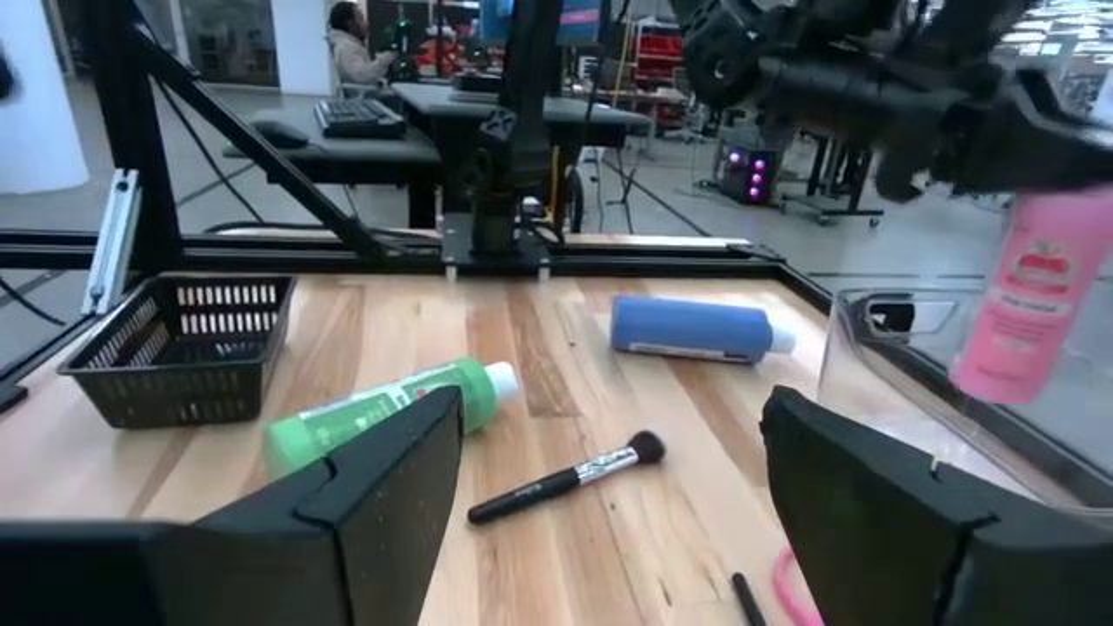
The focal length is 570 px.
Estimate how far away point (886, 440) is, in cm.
7.9
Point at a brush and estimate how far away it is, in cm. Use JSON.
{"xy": [567, 479], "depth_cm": 34.3}
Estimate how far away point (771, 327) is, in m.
0.503
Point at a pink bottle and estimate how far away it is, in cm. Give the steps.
Pixel: (1032, 291)
Edge pixels: (999, 402), (1076, 192)
Size in pixels = √((1076 - 999)² + (402 - 192)²) = 224 px
Physical size ≈ 13.1 cm
Depth = focal length · physical size / size in pixels = 570 · 13.1 / 224 = 33.3 cm
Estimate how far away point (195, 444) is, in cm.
35.6
